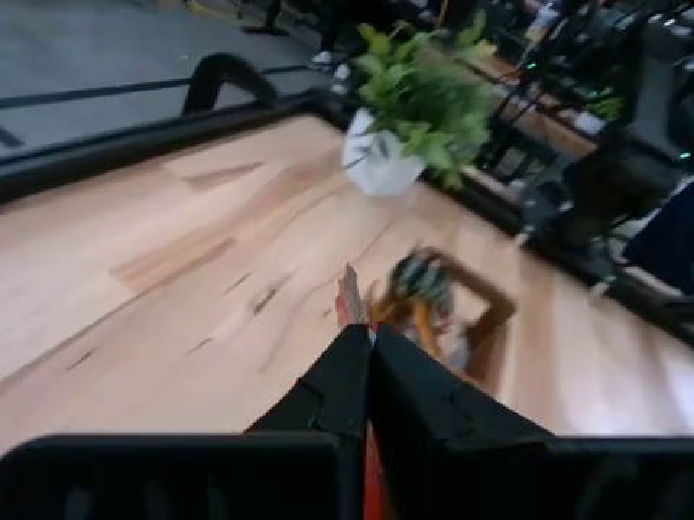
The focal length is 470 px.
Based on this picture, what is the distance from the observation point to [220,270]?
295mm

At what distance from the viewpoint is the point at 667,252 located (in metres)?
2.13

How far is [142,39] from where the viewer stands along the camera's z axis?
3.02 meters

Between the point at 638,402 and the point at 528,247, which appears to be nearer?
the point at 638,402

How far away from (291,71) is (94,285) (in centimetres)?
391.6

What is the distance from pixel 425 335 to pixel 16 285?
200 millimetres

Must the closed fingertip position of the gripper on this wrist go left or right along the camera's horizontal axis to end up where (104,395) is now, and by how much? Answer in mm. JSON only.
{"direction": "left", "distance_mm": 111}

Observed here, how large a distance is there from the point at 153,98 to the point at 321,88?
2088mm

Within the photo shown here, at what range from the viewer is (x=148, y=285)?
0.845 ft

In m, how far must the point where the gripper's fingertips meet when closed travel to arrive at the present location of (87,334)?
0.17

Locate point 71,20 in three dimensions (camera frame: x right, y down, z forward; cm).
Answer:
(-165.2, -143.6, 272.6)

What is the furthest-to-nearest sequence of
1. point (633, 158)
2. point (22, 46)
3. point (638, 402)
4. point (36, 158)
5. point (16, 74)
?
point (22, 46) > point (16, 74) > point (633, 158) > point (638, 402) > point (36, 158)

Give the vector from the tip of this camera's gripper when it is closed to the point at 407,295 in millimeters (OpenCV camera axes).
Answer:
(26, -2, 137)

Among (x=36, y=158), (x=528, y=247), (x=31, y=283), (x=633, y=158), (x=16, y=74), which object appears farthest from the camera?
(x=16, y=74)

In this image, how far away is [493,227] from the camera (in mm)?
584

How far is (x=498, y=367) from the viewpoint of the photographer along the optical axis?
10.39 inches

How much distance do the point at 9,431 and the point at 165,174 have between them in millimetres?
223

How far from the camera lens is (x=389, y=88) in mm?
437

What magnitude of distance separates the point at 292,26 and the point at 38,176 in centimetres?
484.7

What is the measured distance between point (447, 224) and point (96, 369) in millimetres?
399

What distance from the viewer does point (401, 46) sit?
17.49 inches

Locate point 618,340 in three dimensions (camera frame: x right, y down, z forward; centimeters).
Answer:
(27.6, 8.2, 48.6)

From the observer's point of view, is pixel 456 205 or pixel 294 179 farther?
pixel 456 205

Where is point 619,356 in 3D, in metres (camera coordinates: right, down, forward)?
(0.263, 0.093, 0.460)

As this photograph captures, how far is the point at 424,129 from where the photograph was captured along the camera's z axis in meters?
0.44

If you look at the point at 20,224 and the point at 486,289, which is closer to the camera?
the point at 20,224

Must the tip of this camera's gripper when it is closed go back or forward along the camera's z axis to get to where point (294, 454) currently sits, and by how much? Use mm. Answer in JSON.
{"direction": "back", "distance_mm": 75}
